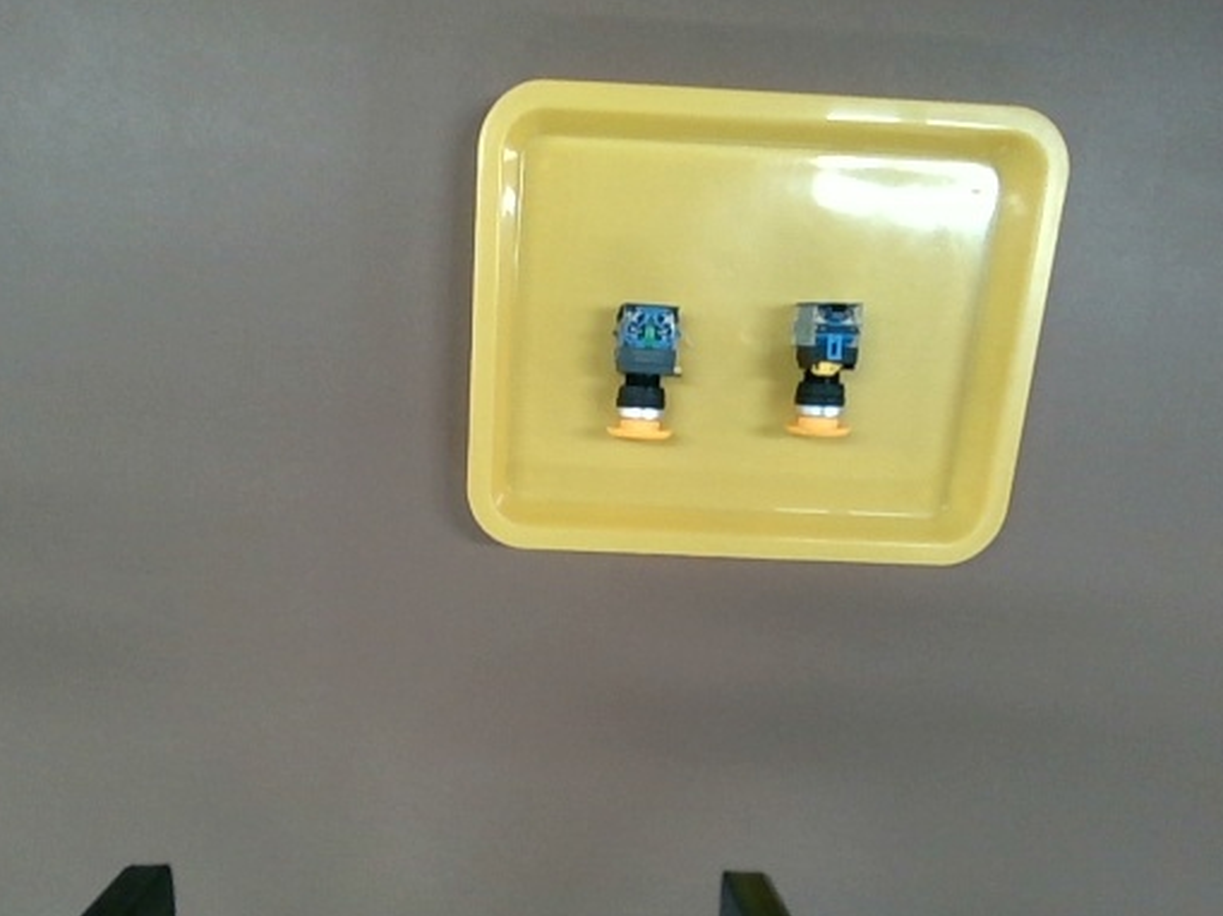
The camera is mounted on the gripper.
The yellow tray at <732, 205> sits 54.5 centimeters from the camera.
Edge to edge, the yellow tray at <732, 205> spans 32.9 centimeters.
